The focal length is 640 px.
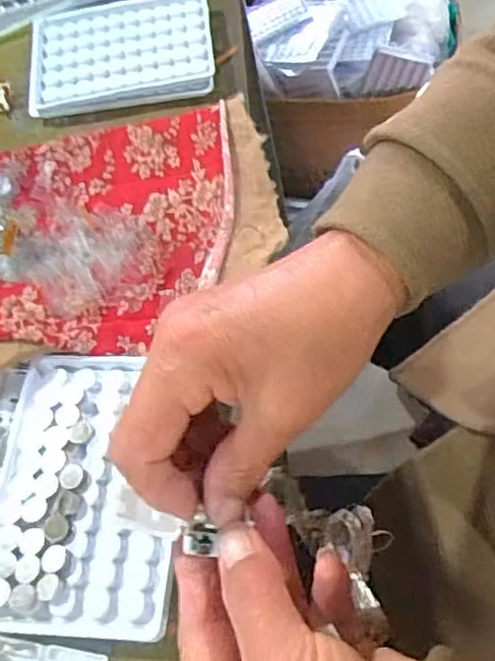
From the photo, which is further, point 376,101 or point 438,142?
point 376,101

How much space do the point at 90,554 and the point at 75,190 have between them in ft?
0.710

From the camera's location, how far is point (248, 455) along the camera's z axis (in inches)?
9.86

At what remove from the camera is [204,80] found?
1.431 ft

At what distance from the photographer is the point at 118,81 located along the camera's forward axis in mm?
445

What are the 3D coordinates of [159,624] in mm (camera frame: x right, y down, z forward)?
(-37, 128, 298)

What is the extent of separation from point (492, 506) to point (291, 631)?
18.7cm

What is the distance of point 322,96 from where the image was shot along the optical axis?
38.33 inches

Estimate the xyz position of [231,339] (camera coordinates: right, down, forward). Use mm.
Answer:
(-5, 3, 233)

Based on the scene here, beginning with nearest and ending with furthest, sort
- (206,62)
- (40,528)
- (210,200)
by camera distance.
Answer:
(40,528) < (210,200) < (206,62)

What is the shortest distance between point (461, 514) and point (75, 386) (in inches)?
9.56

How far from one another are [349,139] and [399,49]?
164 mm

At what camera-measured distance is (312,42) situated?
96.2 cm

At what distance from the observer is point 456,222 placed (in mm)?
243

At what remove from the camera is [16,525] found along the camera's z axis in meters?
0.317

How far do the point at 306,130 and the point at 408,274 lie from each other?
2.721ft

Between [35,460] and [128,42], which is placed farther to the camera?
[128,42]

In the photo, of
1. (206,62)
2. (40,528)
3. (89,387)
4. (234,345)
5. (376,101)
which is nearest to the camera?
(234,345)

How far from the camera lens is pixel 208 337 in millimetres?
233

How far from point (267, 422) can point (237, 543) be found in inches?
2.00

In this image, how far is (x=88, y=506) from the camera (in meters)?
0.322

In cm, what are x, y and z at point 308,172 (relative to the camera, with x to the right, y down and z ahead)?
(10.9, -27.8, 110.1)

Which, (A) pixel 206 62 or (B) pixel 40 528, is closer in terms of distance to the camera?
(B) pixel 40 528
